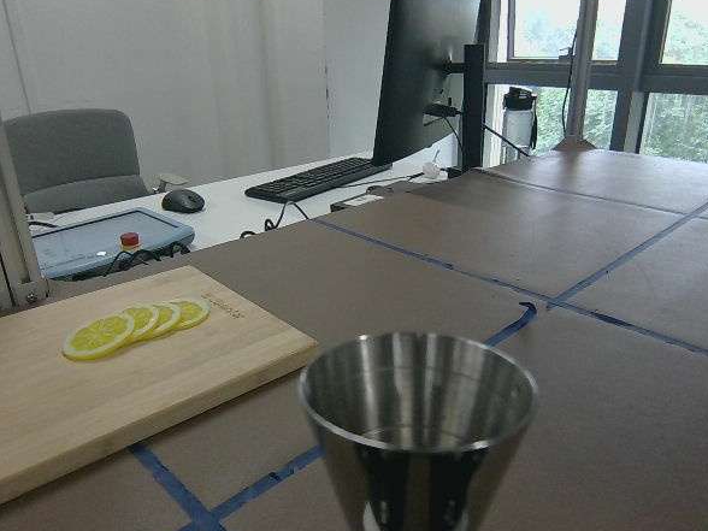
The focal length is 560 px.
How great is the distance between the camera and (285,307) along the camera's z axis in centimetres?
56.9

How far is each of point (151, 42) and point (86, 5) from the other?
291 millimetres

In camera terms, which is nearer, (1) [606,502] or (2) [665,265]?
(1) [606,502]

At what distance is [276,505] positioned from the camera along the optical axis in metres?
0.328

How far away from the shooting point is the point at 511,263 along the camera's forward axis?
66.4cm

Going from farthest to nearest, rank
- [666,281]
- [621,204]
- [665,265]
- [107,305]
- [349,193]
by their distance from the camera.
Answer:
[349,193] → [621,204] → [665,265] → [666,281] → [107,305]

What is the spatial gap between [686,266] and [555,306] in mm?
209

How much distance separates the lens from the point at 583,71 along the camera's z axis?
3.999 feet

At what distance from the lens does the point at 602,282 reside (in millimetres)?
610

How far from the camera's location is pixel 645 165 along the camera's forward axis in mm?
1129

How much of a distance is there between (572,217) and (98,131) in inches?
69.74

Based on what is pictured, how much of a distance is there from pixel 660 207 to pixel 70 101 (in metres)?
2.287

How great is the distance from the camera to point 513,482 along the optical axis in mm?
340

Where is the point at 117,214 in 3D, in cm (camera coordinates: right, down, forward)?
(-46.6, -10.0, 111.5)

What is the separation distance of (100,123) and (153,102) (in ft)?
1.975

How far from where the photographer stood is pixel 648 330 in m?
0.509

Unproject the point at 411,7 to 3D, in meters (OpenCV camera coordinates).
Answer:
(0.095, -0.425, 0.929)

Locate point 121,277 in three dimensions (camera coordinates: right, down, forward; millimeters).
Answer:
(-266, 14, 645)

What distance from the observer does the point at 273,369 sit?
1.452 ft

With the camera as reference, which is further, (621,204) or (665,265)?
(621,204)

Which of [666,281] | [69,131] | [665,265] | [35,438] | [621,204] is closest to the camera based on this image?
[35,438]

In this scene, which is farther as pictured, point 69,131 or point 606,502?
point 69,131

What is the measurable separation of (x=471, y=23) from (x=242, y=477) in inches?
44.58
